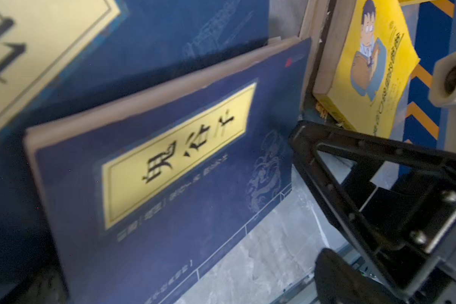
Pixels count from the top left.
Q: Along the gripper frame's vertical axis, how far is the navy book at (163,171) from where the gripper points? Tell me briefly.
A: Go 2.3 centimetres up.
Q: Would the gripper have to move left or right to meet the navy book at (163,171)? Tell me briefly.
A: Should be left.
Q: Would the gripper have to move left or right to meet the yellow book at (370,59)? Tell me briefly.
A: Should be right.
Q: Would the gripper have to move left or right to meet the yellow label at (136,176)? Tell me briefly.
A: Should be left.
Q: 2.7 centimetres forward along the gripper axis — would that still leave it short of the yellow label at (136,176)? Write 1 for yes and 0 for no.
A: 0
